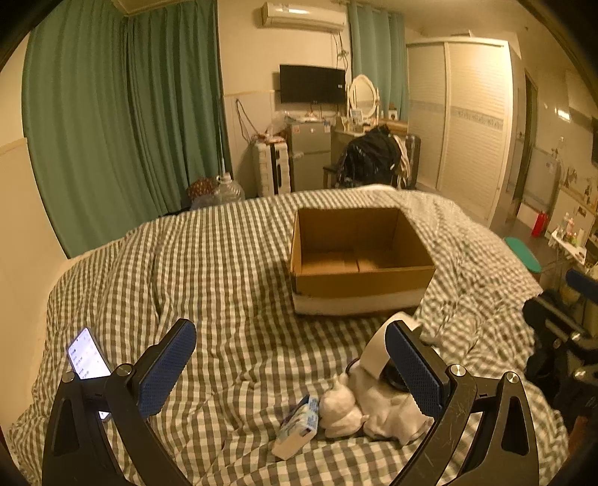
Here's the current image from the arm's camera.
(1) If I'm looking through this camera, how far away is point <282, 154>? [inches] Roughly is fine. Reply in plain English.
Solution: Point <282, 154> sits 74 inches from the camera.
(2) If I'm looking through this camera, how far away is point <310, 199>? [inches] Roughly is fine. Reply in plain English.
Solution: Point <310, 199> sits 27 inches from the camera.
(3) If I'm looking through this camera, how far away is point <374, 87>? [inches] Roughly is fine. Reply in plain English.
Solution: Point <374, 87> sits 84 inches from the camera.
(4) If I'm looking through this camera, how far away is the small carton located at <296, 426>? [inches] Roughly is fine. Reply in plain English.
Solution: The small carton located at <296, 426> sits 6 inches from the camera.
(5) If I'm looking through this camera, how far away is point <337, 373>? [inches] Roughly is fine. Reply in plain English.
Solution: Point <337, 373> sits 11 inches from the camera.
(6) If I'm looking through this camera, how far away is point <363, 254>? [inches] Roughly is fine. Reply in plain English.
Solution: Point <363, 254> sits 19 inches from the camera.
